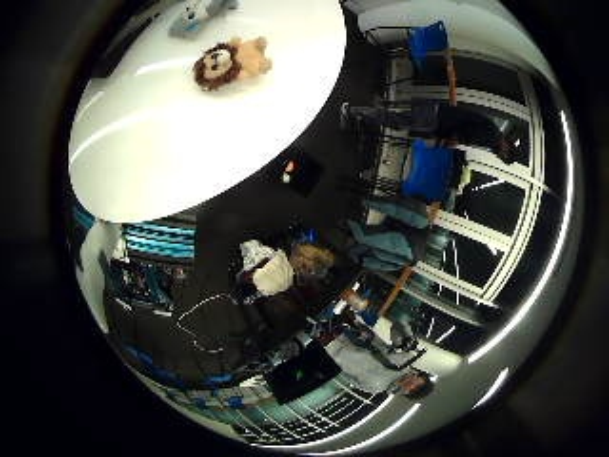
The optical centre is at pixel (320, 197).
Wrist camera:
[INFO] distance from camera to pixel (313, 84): 13.7 inches
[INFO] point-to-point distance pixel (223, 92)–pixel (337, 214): 67.9 inches
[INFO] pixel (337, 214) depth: 72.0 inches
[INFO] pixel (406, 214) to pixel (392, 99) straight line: 81.8 inches
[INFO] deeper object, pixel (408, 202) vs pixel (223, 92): Pixel (408, 202)
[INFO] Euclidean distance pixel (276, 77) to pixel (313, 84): 4.4 inches
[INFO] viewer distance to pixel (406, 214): 41.5 inches
